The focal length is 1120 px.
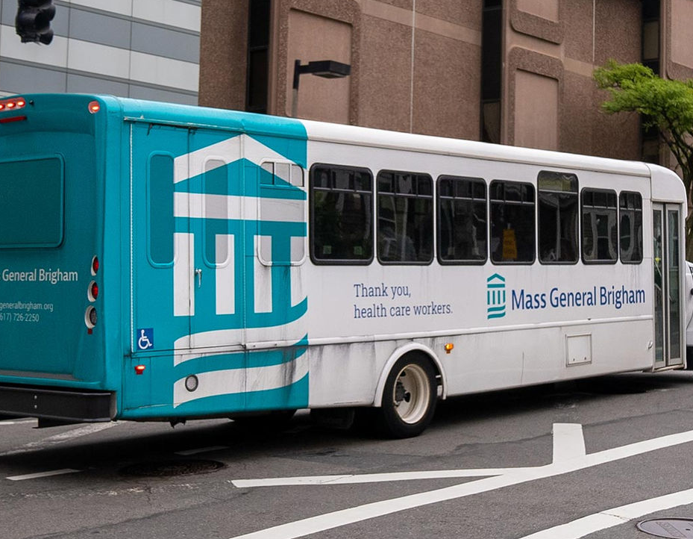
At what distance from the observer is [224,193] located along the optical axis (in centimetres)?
929

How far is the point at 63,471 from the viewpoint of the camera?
922cm

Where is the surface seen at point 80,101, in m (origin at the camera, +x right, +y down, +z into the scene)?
(-2.11, -1.33, 8.76)

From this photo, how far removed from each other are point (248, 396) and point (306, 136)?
2.40 m

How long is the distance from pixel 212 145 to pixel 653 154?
4259cm

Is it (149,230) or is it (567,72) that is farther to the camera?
(567,72)

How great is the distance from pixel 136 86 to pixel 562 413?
17539 mm

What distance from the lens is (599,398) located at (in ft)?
48.5

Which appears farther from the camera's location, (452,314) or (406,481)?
(452,314)

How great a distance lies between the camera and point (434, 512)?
7.72m

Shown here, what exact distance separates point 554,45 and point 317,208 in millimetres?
33772

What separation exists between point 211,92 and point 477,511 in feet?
78.2

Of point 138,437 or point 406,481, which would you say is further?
point 138,437

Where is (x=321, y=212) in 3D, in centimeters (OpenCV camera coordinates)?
(-23, -52, 1022)

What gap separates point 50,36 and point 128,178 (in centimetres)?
754

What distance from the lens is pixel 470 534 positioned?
710 cm

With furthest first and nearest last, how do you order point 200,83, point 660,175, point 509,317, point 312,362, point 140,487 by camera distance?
point 200,83 > point 660,175 > point 509,317 > point 312,362 > point 140,487

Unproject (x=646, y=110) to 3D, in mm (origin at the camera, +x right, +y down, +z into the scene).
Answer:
(11113, -5908, 41961)

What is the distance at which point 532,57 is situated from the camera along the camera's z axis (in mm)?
40338

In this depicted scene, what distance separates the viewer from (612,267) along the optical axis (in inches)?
563

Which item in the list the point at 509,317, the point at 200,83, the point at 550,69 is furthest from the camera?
the point at 550,69

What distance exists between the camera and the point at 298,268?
32.7ft

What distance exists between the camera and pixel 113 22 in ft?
88.9
